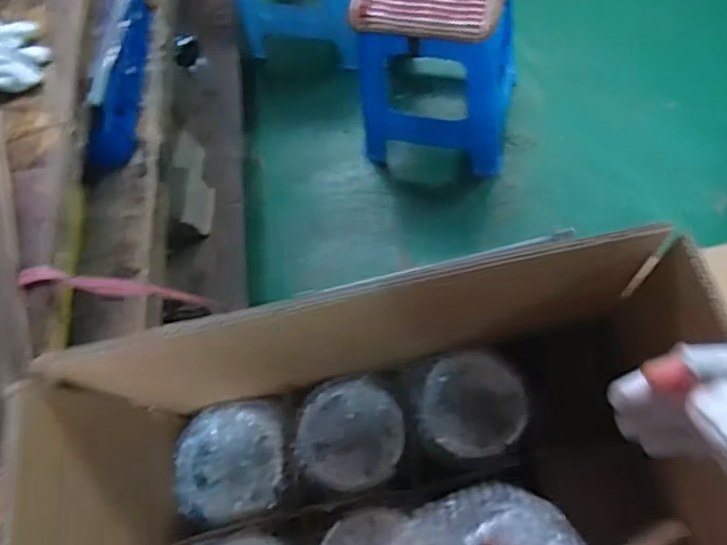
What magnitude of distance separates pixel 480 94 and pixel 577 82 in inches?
29.57

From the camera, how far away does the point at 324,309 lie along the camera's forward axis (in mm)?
541

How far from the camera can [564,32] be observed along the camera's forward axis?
185.5cm

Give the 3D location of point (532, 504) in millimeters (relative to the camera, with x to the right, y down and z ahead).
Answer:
(134, 181, 474)

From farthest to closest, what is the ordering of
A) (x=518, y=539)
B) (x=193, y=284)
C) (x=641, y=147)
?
1. (x=641, y=147)
2. (x=193, y=284)
3. (x=518, y=539)

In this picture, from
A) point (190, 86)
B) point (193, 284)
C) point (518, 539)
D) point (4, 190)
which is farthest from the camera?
point (190, 86)

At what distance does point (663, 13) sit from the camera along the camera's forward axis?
5.210 feet

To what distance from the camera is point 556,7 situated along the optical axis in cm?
190.1

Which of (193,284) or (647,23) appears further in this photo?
(647,23)

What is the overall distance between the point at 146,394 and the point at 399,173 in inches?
40.32

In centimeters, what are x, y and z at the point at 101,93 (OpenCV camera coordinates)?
(-35.5, -24.7, 84.4)

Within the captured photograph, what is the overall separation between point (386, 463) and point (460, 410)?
0.287 feet

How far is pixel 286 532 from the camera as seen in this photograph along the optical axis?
0.555 meters

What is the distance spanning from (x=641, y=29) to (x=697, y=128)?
0.394m

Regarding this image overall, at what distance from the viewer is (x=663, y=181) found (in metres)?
1.523

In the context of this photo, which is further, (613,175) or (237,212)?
(613,175)

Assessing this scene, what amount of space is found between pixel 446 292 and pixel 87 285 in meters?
0.376

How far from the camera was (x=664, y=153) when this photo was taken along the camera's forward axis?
1.533 meters

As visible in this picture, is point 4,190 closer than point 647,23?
Yes

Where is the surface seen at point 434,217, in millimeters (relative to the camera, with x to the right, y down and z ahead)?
(178, -137, 1472)

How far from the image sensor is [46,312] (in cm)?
61.9

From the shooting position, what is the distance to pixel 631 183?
1.608 meters

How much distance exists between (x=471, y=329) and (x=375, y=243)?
87.1cm
